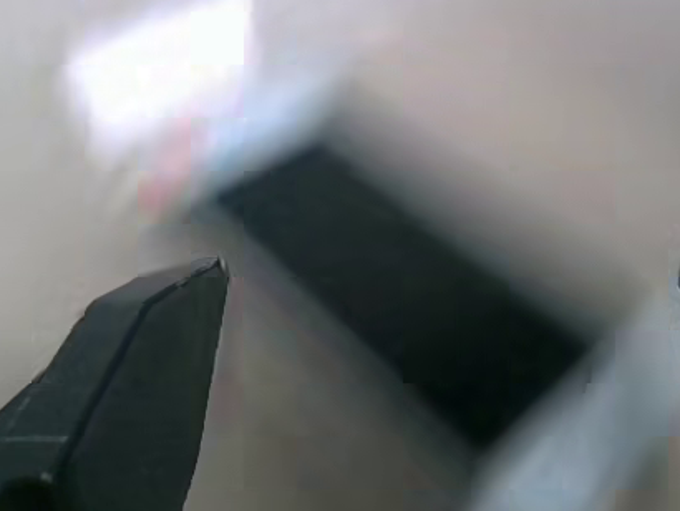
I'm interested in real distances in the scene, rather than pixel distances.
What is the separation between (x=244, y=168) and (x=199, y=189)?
0.038 feet

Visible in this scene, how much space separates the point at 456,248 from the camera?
0.132 meters

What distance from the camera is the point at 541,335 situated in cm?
11.4

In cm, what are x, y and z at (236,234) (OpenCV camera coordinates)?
(-2.1, -0.4, 13.7)

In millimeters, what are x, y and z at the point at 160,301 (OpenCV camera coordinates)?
(-21, 5, 78)

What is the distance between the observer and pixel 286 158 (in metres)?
0.154

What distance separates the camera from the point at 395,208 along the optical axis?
0.464 ft

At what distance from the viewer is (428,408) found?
0.105 metres

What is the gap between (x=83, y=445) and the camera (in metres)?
0.062

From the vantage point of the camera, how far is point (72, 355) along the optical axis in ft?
0.226

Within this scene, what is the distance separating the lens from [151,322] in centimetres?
7.5

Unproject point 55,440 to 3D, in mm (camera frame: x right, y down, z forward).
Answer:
(-25, 17, 61)

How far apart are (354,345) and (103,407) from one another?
56 millimetres

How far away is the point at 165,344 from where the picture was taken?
0.079 meters

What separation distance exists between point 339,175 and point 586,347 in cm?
6.7
